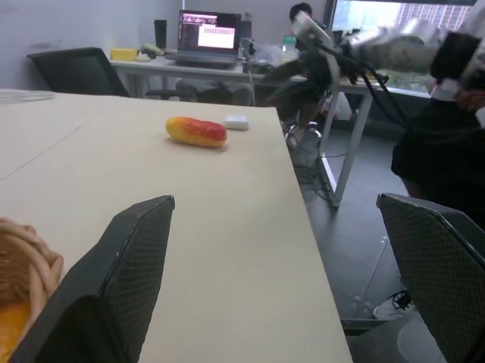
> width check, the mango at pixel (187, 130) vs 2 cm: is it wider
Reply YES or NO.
YES
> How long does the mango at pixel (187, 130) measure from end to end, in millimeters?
close to 113 mm
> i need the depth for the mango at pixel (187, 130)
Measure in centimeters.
Looks like 53.2 cm.
